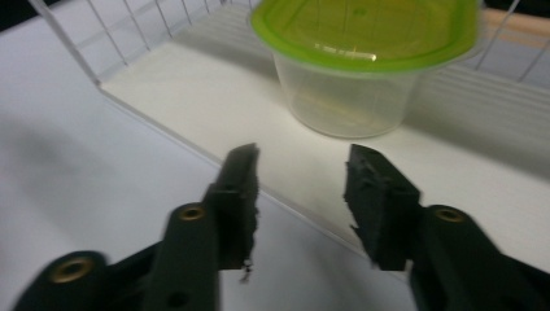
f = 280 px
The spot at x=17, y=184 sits 18.6 centimetres from the camera.
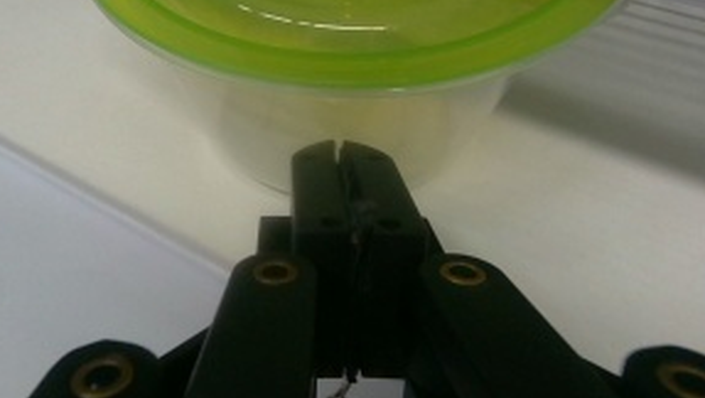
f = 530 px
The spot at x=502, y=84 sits 16.4 centimetres from the camera.
